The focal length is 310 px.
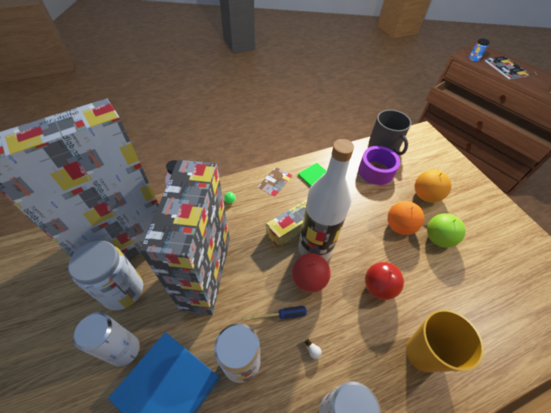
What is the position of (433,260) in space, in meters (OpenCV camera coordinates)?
(0.346, 0.118, 0.673)

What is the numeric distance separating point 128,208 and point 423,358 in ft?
1.84

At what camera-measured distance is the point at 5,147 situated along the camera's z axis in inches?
15.17

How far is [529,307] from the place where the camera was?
2.023 ft

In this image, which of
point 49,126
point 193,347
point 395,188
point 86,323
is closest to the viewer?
point 49,126

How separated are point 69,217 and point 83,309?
207 mm

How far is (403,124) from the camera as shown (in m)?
0.85

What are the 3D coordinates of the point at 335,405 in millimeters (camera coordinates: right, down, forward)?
(79, 262, 404)

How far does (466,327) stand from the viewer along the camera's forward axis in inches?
19.42

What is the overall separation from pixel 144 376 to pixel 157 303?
0.13 m

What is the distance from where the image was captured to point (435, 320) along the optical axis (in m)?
0.52

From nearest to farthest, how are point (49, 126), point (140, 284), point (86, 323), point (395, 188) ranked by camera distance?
point (49, 126), point (86, 323), point (140, 284), point (395, 188)

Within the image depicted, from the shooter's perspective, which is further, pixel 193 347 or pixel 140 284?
pixel 140 284

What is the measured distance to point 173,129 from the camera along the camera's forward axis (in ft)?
7.43

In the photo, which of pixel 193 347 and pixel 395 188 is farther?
pixel 395 188

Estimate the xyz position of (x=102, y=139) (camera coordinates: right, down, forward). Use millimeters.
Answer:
(-245, -95, 435)

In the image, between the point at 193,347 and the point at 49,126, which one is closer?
the point at 49,126

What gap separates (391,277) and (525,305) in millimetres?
298

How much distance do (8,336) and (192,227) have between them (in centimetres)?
44.3

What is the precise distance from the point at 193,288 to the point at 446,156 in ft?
2.54

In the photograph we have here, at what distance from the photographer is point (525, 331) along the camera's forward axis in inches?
23.16

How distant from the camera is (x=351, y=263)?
66.2 cm

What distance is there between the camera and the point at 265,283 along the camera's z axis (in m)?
0.63
